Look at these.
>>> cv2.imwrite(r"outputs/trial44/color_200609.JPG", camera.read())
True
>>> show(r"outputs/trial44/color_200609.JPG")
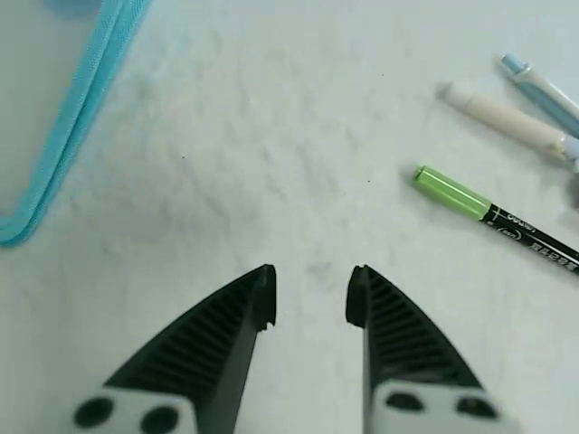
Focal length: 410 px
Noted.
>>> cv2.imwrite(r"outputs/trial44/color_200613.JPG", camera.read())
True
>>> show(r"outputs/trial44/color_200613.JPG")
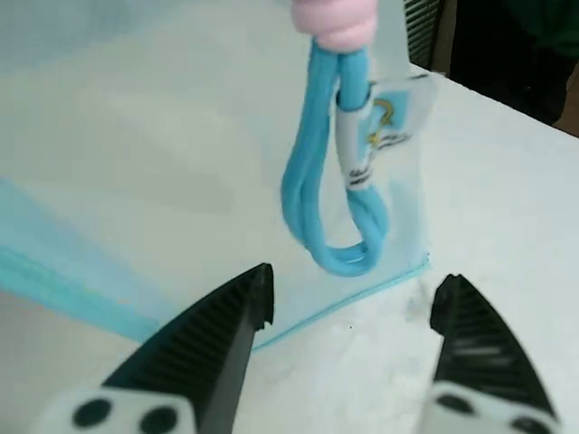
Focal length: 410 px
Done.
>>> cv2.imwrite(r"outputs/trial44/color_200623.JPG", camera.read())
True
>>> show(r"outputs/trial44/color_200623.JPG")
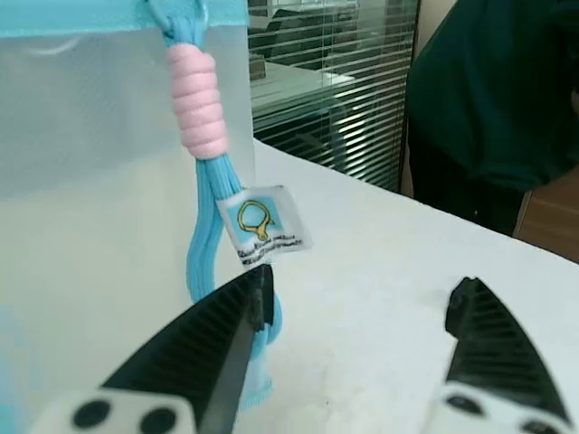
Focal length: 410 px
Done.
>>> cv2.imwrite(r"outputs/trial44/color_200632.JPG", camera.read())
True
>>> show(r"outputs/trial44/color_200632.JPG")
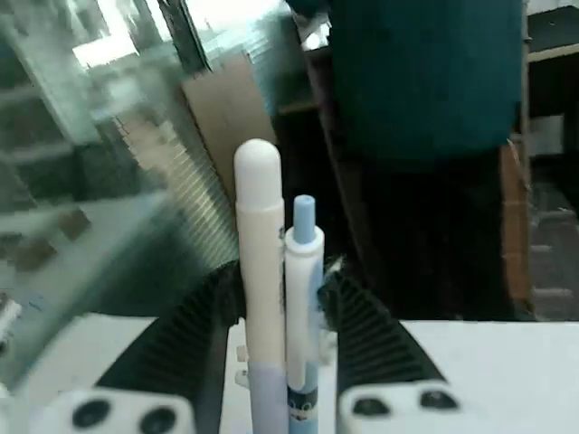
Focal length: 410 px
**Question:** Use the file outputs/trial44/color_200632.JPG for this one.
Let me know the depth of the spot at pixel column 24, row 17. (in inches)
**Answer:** 29.9

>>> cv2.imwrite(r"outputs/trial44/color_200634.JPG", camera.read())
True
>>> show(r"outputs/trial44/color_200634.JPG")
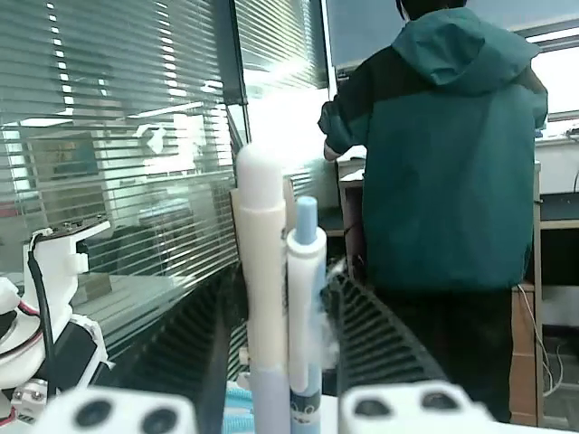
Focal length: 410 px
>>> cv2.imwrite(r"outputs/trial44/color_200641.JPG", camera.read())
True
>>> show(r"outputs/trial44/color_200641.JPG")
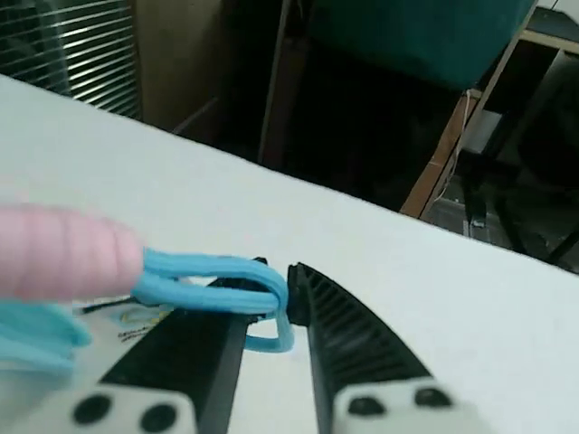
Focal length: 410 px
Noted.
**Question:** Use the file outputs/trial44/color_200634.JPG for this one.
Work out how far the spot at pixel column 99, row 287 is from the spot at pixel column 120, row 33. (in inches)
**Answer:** 23.6

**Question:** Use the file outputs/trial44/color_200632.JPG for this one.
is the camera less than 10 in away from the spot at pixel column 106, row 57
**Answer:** no

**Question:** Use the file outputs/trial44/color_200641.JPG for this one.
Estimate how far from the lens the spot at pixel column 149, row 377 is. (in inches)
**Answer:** 3.3

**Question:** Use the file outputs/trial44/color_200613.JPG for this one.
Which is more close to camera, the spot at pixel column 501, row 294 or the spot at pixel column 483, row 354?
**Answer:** spot at pixel column 483, row 354

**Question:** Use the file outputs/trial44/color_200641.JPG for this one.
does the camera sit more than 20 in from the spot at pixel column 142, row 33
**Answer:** yes

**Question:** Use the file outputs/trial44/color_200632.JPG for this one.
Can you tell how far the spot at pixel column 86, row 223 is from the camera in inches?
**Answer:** 34.1

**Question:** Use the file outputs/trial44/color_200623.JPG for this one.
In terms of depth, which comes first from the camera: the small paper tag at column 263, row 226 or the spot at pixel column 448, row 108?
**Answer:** small paper tag at column 263, row 226

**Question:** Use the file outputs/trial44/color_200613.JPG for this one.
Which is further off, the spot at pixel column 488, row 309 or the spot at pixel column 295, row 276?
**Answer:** spot at pixel column 295, row 276

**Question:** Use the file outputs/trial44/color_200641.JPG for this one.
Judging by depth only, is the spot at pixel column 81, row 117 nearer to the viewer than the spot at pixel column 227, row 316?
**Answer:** no

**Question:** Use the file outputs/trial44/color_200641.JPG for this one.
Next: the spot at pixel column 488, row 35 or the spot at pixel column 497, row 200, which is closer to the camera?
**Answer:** spot at pixel column 488, row 35

